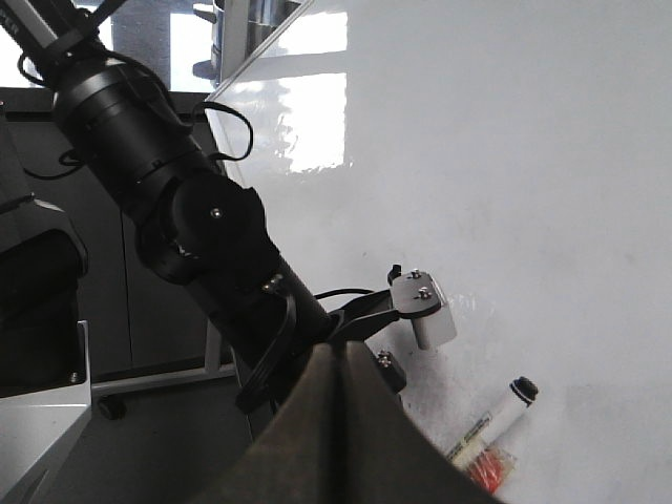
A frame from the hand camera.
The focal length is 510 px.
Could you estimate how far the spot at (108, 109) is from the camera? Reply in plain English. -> Estimated at 26.8 centimetres.
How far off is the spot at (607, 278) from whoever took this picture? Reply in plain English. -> The camera is 33.5 centimetres from the spot at (607, 278).
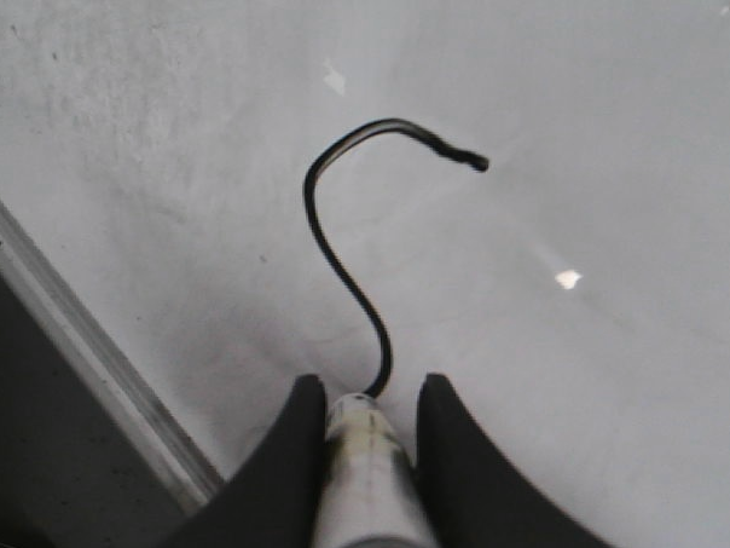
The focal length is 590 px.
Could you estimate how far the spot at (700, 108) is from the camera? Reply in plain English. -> Estimated at 14.2 centimetres.
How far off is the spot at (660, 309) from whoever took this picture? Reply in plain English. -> The camera is 14.9 centimetres from the spot at (660, 309).
